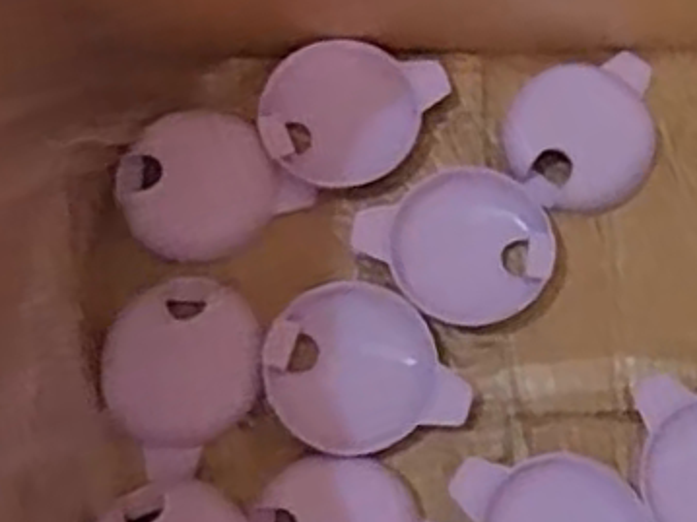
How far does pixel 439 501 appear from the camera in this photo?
61.3 centimetres

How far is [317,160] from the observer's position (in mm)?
654

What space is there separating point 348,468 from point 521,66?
0.830 feet

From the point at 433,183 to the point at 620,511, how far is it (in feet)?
0.65

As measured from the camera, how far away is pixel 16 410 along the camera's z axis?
1.692ft

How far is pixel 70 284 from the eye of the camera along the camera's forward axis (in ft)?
1.95

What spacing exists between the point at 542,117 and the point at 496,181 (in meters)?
0.06

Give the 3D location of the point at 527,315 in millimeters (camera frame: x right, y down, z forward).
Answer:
(99, 30, 639)

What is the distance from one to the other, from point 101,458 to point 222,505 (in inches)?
2.70

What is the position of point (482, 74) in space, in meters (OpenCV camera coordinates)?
(0.080, -0.111, 0.675)

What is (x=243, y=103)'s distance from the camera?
0.67 meters

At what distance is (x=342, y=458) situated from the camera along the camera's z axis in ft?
2.00

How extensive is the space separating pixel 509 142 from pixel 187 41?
0.628ft

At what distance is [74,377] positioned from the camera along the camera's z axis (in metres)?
0.59

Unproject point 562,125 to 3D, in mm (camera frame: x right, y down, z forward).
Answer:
(124, -79, 659)

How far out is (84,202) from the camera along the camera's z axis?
2.011 ft

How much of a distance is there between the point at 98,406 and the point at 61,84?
0.567 feet

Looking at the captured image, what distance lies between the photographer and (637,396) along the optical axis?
616 mm
